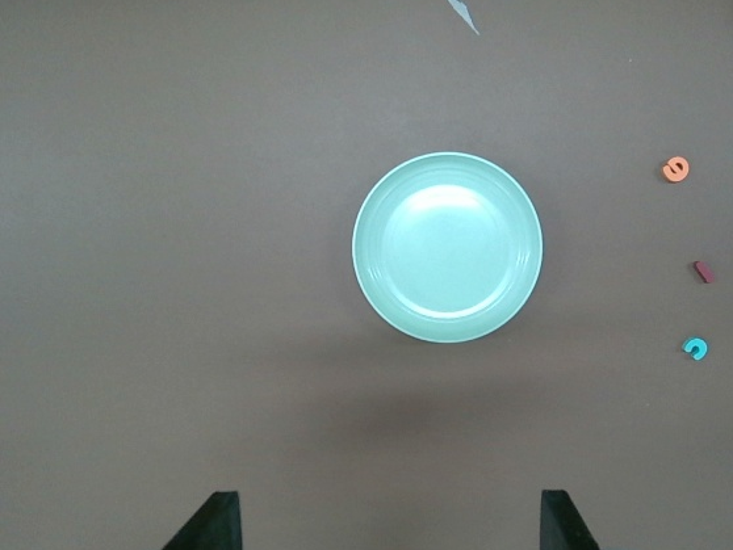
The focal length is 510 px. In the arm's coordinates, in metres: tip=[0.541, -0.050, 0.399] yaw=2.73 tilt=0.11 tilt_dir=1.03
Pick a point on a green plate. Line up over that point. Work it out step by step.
Green plate: at (448, 240)
Going straight down, the gripper lands at: (419, 294)
Offset right in the picture ≈ 0.032 m
Offset up in the picture ≈ 0.057 m
Picture right, in the arm's axes = (cos(yaw), sin(yaw)) = (cos(2.73), sin(2.73)) = (-0.916, 0.400)
Picture up, in the arm's axes = (-sin(yaw), cos(yaw)) = (-0.400, -0.916)
Move = offset right · picture right + offset up · picture up = 0.032 · (-0.916, 0.400) + 0.057 · (-0.400, -0.916) = (-0.052, -0.039) m
New position = tip + move = (0.541, -0.050) + (-0.052, -0.039) = (0.489, -0.089) m
Distance to move = √((-0.052)² + (-0.039)²) = 0.065 m
Lined up before moving (within 0.02 m)? 0.065 ≥ 0.02, so no
